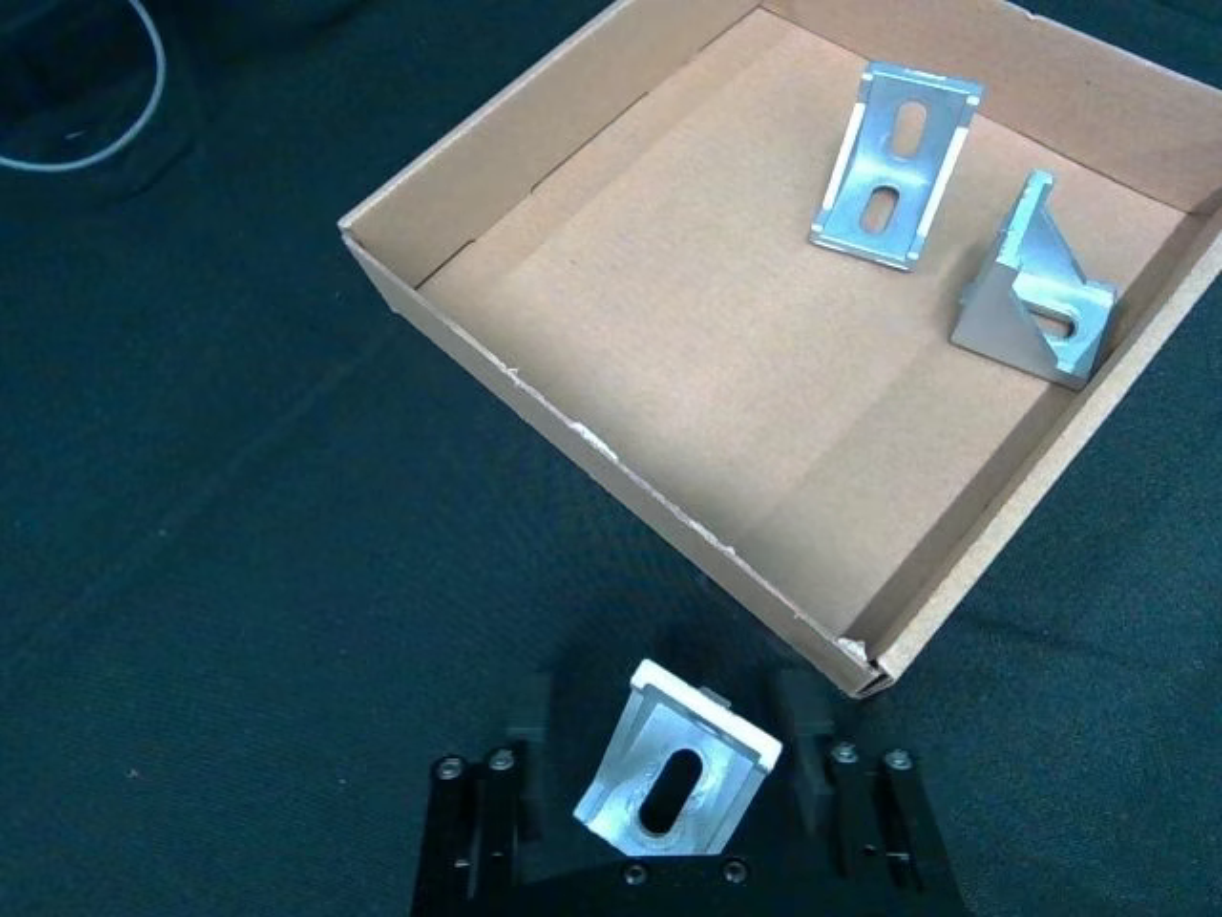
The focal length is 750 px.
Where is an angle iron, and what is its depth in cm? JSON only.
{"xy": [667, 788], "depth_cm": 19.1}
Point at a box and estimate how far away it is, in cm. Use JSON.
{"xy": [558, 425], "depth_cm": 20.5}
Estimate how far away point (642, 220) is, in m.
0.267
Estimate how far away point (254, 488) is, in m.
0.242
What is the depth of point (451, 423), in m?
0.244
